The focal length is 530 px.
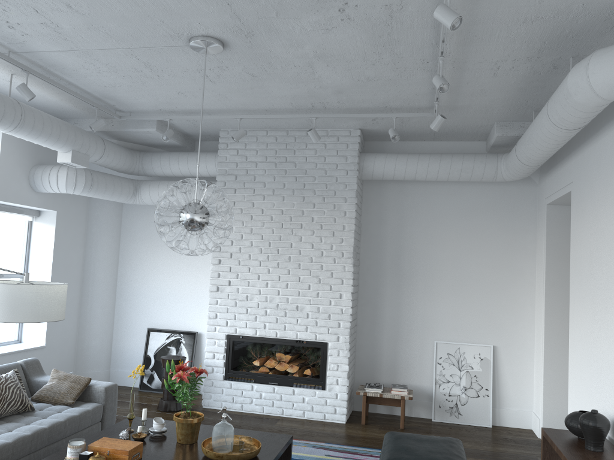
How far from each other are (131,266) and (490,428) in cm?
478

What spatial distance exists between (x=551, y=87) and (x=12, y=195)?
5.32m

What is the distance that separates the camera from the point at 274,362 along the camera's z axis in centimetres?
591

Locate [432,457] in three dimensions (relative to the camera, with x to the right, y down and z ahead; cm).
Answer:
(80, 144, 337)

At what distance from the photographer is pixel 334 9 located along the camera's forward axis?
3.27 m

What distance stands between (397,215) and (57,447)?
4187mm

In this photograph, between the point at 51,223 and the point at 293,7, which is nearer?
the point at 293,7

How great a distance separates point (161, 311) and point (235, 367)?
146cm

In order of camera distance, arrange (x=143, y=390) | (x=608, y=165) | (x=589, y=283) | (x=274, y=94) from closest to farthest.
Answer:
(x=608, y=165) < (x=589, y=283) < (x=274, y=94) < (x=143, y=390)

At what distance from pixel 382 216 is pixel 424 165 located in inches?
33.4

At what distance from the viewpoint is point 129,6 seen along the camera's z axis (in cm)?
337

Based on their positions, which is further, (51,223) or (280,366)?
(51,223)

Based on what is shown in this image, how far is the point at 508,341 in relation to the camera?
235 inches

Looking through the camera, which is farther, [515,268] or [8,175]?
[515,268]

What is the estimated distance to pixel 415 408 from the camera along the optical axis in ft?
20.0

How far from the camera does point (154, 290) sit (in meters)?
6.91

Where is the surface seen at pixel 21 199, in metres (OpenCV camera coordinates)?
(-3.07, -0.33, 5.73)

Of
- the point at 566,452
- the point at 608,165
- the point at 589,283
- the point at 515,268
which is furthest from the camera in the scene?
the point at 515,268

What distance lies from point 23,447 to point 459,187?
16.2 ft

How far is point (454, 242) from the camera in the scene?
6182 millimetres

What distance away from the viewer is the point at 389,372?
6209mm

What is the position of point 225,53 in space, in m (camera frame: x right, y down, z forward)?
(-0.61, -1.34, 4.02)

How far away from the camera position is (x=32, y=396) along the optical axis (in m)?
4.67
